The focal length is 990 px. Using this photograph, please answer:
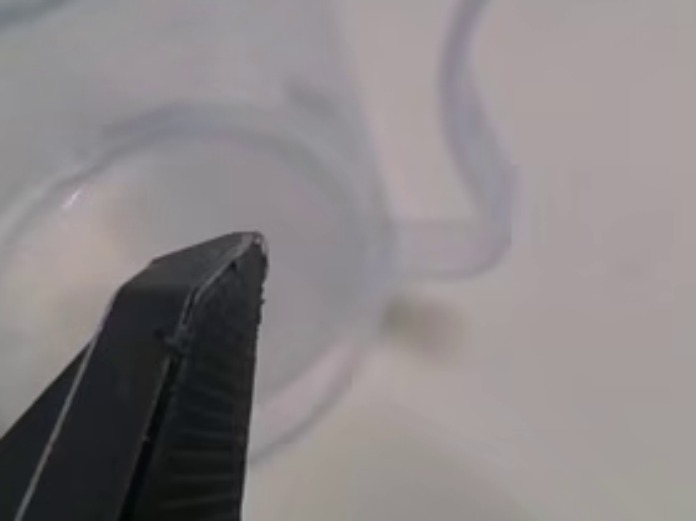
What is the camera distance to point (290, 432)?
0.175 metres

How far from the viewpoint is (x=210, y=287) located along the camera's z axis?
3.13 inches

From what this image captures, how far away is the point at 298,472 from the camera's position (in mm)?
169

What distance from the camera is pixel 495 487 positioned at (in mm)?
158

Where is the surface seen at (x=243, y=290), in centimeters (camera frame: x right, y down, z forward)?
(-0.9, 0.3, 8.9)

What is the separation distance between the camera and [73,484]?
0.202ft

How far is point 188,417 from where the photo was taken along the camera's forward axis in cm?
7.0

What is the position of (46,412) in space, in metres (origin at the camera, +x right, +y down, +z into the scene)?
(-0.020, 0.010, 0.066)

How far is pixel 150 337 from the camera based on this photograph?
7.2 centimetres

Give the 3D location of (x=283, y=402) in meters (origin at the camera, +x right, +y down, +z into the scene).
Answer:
(-0.012, 0.025, 0.179)

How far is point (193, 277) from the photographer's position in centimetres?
8.1

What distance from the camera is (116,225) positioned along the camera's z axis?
20.7 centimetres
